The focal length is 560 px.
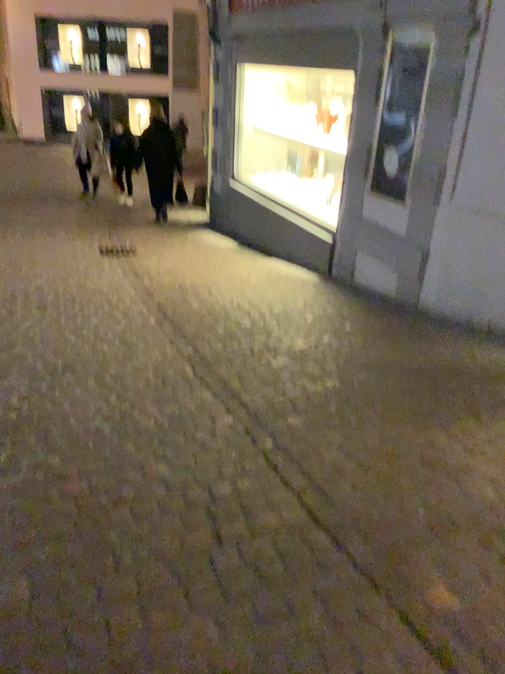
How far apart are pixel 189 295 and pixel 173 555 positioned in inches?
98.7

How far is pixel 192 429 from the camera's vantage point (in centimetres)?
250

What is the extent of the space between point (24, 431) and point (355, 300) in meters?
2.40

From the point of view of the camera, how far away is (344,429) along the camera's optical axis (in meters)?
2.53

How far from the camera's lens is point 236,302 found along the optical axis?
3861mm

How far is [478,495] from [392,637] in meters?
0.81

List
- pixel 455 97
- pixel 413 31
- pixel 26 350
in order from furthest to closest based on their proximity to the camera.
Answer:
pixel 413 31 → pixel 455 97 → pixel 26 350

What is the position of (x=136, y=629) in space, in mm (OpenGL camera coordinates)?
(-305, -797, -1483)

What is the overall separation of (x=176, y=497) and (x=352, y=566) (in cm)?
65

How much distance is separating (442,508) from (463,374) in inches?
47.7

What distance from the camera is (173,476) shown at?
2129 mm

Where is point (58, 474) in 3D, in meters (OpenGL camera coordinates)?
(-0.73, -0.54, -2.10)

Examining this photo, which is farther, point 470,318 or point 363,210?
point 363,210

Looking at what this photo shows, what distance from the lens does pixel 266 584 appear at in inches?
65.0

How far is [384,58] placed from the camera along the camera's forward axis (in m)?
3.99

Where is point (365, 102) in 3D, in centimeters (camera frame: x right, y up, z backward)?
(88, 174, -428)

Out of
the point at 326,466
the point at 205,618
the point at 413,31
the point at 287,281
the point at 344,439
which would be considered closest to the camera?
the point at 205,618

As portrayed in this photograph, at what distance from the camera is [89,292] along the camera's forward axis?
4055 millimetres

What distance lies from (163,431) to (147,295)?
1.75 m

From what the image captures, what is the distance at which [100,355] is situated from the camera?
3.12 meters

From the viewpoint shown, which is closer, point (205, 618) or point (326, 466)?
point (205, 618)

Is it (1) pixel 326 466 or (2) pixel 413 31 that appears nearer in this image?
(1) pixel 326 466

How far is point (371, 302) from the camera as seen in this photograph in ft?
12.8
